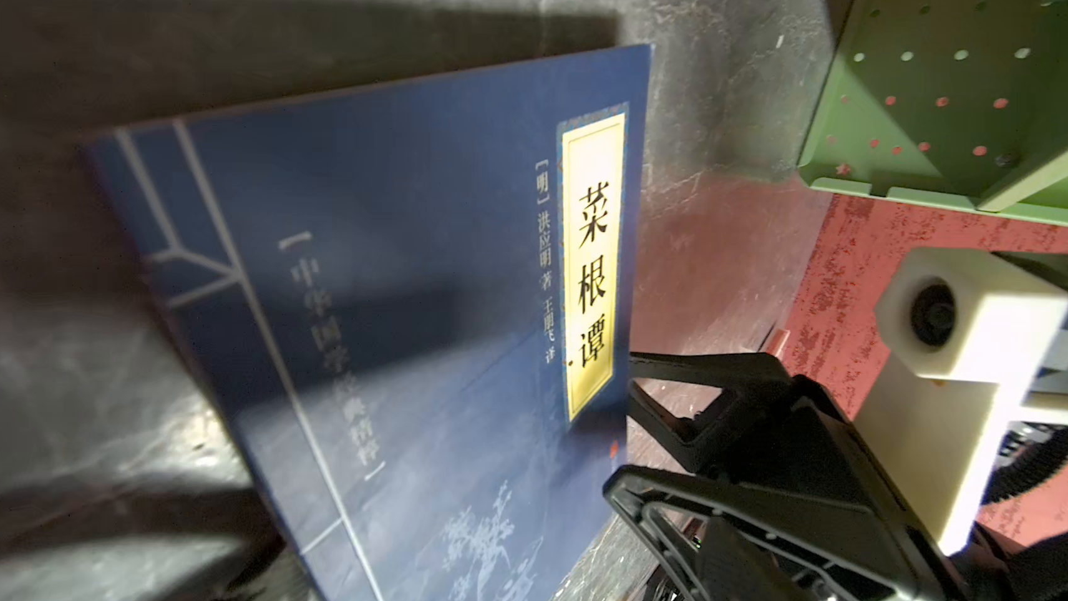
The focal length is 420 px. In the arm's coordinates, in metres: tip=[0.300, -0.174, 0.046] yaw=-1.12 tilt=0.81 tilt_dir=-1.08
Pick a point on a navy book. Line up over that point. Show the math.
Navy book: at (384, 240)
Where the gripper would land: (446, 497)
Gap right in the picture: about -0.007 m
Gap up in the picture: about 0.063 m
Picture right, in the arm's axes = (cos(yaw), sin(yaw)) = (cos(-1.12), sin(-1.12)) = (0.436, -0.900)
Picture up, in the arm's axes = (-sin(yaw), cos(yaw)) = (0.900, 0.436)
Move = gap right * picture right + gap up * picture up = -0.007 * (0.436, -0.900) + 0.063 * (0.900, 0.436) = (0.054, 0.034) m
Target = tip + move = (0.300, -0.174) + (0.054, 0.034) = (0.354, -0.140) m
Length of the move = sqrt(0.054^2 + 0.034^2) = 0.064 m
Already lined up (within 0.02 m)? 0.064 >= 0.02, so no
